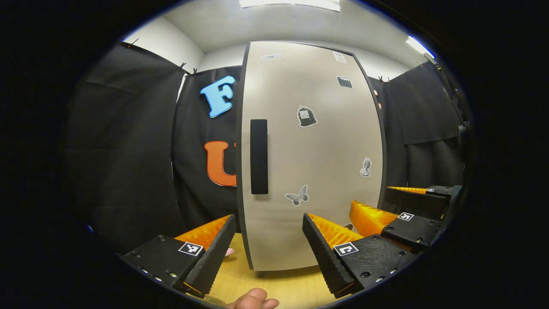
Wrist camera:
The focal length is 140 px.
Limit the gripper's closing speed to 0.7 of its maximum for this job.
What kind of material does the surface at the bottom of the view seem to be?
Light wood
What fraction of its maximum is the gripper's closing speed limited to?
0.7 of maximum
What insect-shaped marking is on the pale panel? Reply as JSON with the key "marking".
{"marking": "butterfly"}
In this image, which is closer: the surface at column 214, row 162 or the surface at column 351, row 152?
The surface at column 351, row 152.
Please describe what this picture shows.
A fisheye view shows a tall pale panel with a dark handle and stickers, with black curtains, two big colored letters, gripper jaws and part of a person's hand around it.
